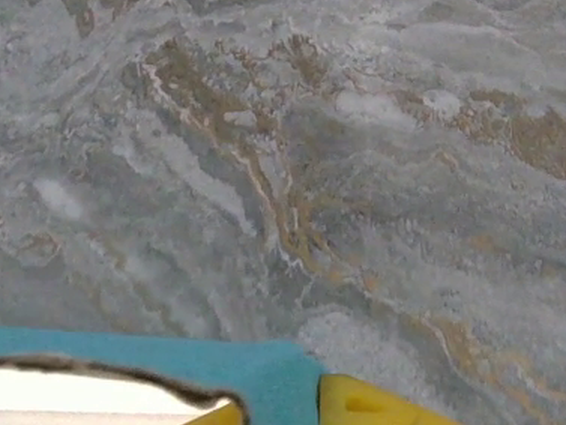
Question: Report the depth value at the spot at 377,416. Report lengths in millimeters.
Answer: 78

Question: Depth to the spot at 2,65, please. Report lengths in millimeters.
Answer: 321

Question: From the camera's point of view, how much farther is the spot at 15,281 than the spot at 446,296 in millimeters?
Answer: 45

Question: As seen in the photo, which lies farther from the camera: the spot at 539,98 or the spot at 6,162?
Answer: spot at 6,162

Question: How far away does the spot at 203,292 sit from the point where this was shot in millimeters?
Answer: 259

